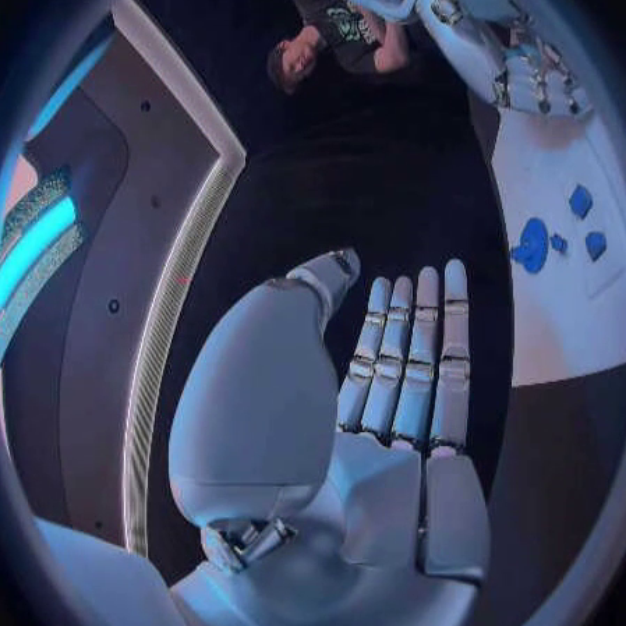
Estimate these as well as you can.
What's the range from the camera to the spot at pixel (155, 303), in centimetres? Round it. 108
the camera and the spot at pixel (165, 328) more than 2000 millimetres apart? nope
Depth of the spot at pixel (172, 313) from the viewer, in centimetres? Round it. 114
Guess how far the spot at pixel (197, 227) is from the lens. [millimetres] 1210
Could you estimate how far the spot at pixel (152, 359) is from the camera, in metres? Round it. 1.06
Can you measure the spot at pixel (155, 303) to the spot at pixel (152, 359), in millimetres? 315
